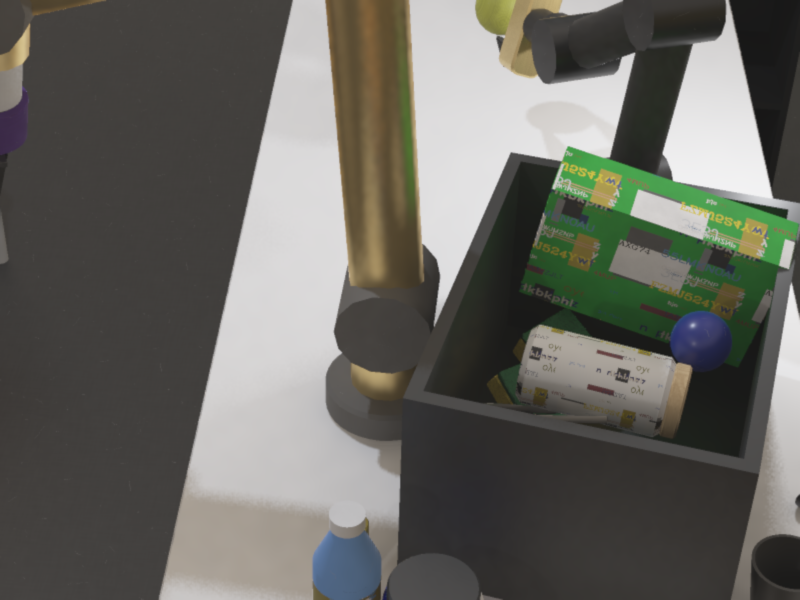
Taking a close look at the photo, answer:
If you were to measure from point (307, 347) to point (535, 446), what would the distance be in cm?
46.0

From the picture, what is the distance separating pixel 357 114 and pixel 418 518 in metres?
0.365

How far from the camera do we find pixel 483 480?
1.402 meters

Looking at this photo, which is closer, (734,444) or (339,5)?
(339,5)

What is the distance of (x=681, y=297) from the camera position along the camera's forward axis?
5.244ft

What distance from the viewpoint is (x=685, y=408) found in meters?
1.694

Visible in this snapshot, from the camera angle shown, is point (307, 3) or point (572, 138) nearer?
point (572, 138)

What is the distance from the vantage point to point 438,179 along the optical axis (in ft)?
6.635

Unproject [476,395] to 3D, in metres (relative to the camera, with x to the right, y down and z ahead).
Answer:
(0.079, 0.099, 1.677)

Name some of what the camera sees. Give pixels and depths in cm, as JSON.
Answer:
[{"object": "bottle", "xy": [346, 558], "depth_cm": 132.0}, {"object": "box", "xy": [654, 251], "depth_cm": 156.4}]

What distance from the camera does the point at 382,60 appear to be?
55.30 inches

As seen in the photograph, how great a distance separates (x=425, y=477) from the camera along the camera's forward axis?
1420mm

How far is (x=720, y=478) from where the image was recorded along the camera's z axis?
1.324m

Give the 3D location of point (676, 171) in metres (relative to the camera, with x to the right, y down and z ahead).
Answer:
(0.350, -0.163, 2.050)

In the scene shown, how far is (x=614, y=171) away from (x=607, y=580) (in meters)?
0.399

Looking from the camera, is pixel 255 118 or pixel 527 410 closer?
pixel 527 410

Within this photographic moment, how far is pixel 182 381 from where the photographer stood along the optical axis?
9.040ft

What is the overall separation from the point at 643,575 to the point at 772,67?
1.870m
